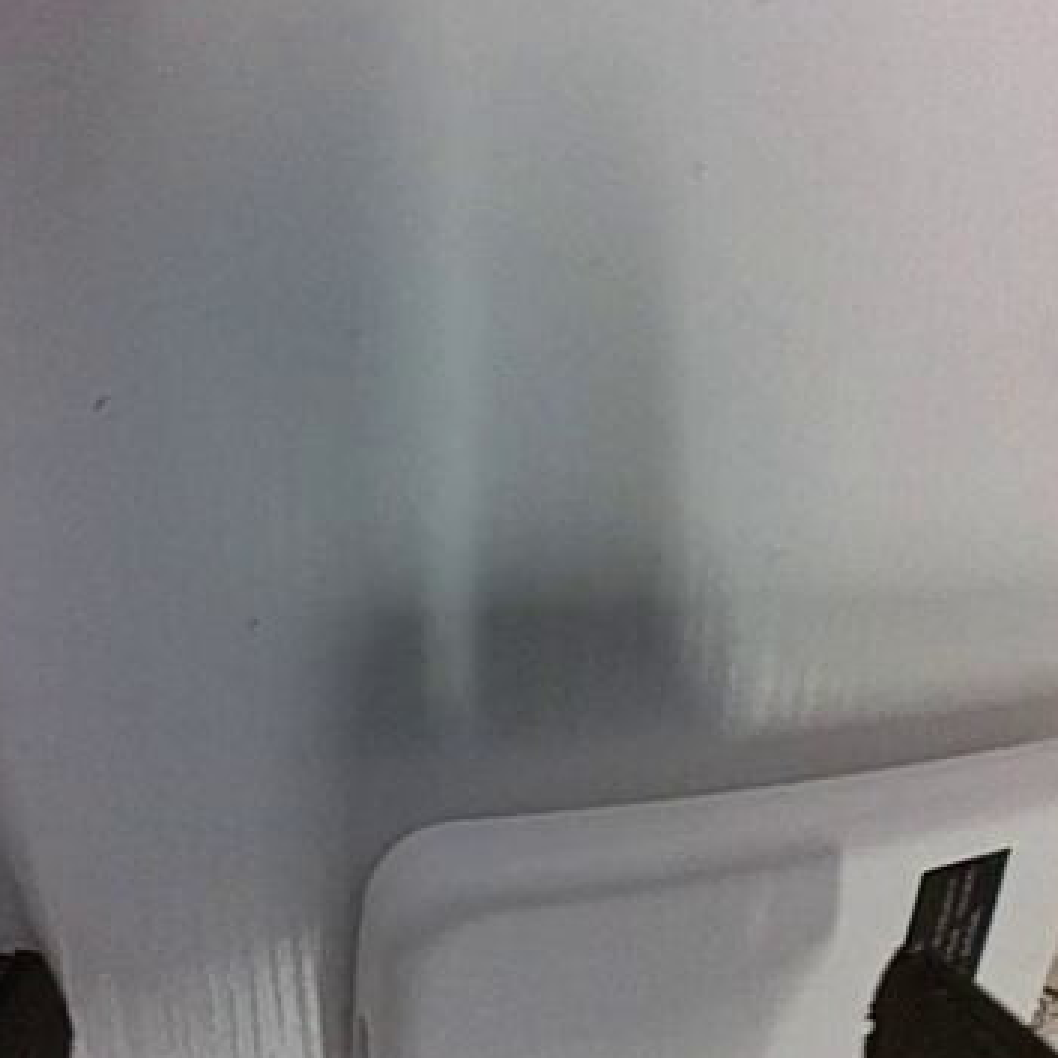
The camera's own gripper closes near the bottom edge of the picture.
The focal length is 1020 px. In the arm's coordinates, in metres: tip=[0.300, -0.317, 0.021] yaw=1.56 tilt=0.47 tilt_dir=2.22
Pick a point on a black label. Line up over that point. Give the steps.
Black label: at (954, 910)
Spot straight below the gripper: (462, 1025)
Offset right in the picture ≈ 0.065 m
Offset up in the picture ≈ -0.003 m
Picture right, in the arm's axes = (cos(yaw), sin(yaw)) = (cos(1.56), sin(1.56)) = (0.011, 1.000)
Picture up, in the arm's axes = (-sin(yaw), cos(yaw)) = (-1.000, 0.011)
Move = offset right × picture right + offset up × picture up = 0.065 × (0.011, 1.000) + (-0.003) × (-1.000, 0.011) = (0.004, 0.065) m
New position = tip + move = (0.300, -0.317) + (0.004, 0.065) = (0.304, -0.252) m
Distance to move = √(0.004² + 0.065²) = 0.065 m
Lined up to begin with (within 0.02 m)? 0.065 ≥ 0.02, so no
